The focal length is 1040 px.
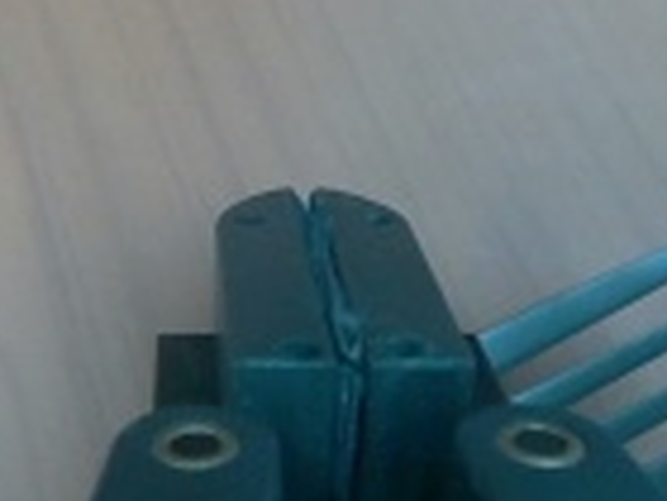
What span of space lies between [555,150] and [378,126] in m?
0.02

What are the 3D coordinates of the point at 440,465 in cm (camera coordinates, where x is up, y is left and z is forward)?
(-1.5, -0.7, 7.7)

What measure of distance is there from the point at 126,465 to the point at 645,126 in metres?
0.08

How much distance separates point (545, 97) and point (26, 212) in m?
0.06

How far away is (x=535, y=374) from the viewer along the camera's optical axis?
0.326ft

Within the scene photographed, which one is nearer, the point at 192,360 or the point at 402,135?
the point at 192,360

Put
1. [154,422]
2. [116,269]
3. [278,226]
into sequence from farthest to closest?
[116,269] > [278,226] > [154,422]

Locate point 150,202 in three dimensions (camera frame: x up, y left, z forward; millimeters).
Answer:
(5, 21, 116)

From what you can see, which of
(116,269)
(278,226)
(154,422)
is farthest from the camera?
(116,269)

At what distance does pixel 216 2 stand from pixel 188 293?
36 millimetres

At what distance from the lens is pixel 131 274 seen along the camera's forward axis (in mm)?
114

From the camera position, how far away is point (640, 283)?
0.388 ft

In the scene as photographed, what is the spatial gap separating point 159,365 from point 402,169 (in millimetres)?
47

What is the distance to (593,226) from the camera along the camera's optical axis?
0.12m

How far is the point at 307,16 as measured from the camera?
0.407ft

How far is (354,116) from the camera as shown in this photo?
122 millimetres

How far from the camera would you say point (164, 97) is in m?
0.12

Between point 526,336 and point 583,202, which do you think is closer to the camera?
point 526,336

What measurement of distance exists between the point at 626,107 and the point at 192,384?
0.229 ft

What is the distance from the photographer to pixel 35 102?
117 millimetres

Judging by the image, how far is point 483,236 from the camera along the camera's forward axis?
0.396 ft

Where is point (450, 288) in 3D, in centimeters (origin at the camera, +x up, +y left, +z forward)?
(-0.4, -1.2, 11.2)
